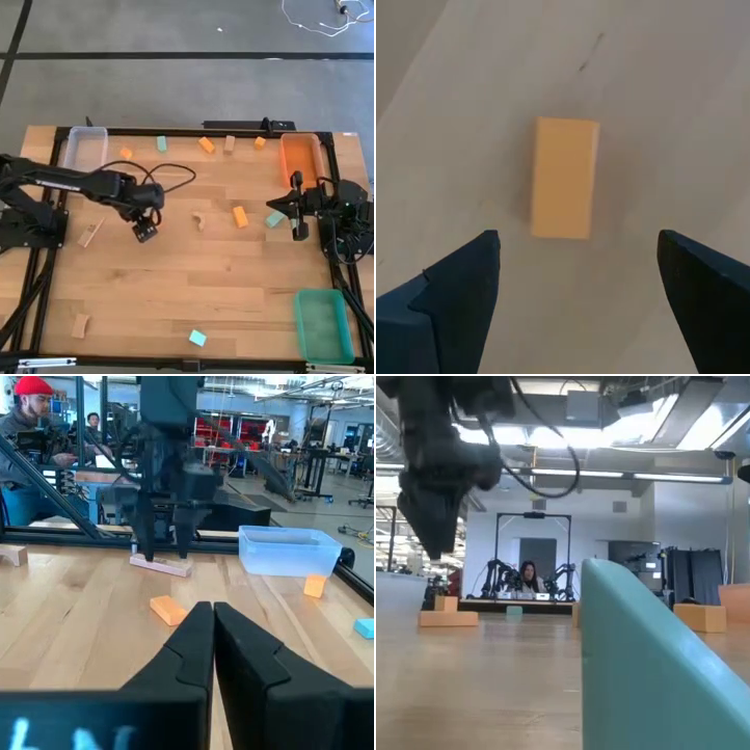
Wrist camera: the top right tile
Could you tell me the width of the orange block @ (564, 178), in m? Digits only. 0.03
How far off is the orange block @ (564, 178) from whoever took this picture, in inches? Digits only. 7
